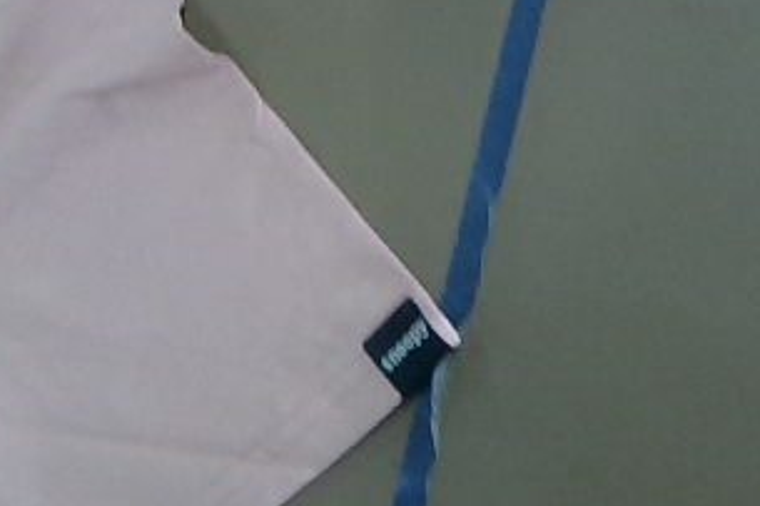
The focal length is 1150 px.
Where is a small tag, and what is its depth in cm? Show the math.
Position in the image: (404, 347)
Endpoints: (385, 321), (430, 375)
Size in pixels = √((430 − 385)² + (375 − 321)²) = 70 px
True size ≈ 2.0 cm
Distance = focal length × true size ÷ size in pixels = 1150 × 2.0 ÷ 70 = 32.9 cm
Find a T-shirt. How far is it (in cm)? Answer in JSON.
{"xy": [61, 300], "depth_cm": 34.8}
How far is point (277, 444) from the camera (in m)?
0.329
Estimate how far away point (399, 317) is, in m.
0.330
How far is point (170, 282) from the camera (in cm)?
34.3
